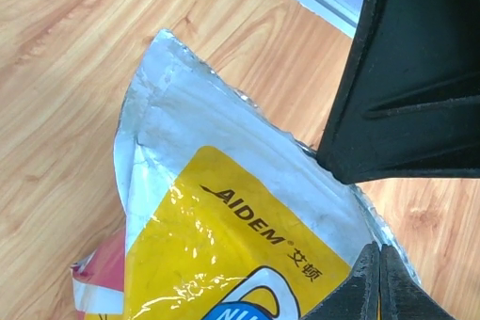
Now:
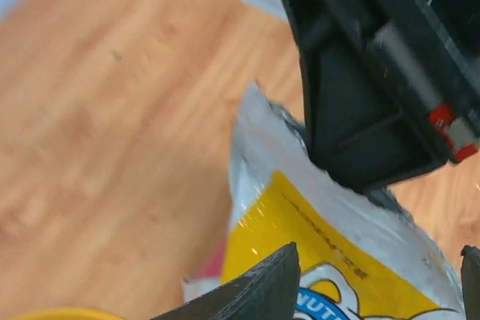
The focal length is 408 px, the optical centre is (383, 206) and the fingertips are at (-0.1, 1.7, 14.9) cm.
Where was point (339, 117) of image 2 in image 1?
[396, 72]
